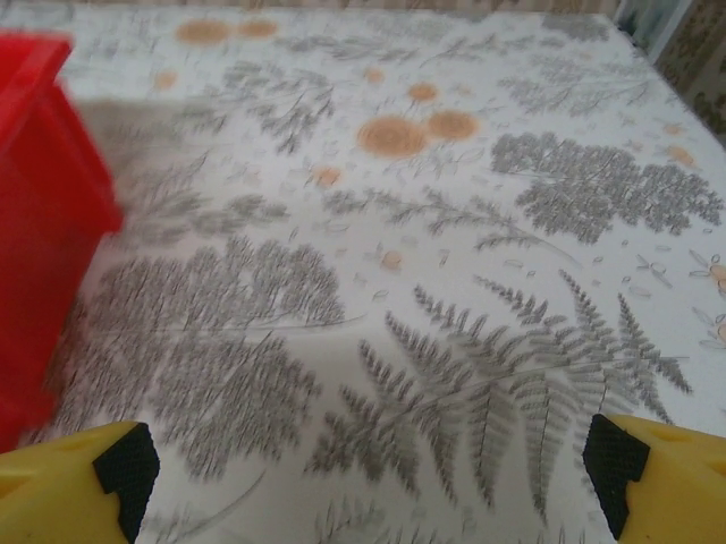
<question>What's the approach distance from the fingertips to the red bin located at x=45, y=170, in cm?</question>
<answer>8.7cm</answer>
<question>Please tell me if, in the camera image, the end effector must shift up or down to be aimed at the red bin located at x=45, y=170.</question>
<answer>Up</answer>
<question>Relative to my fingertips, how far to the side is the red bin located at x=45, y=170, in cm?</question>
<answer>11.4cm left</answer>
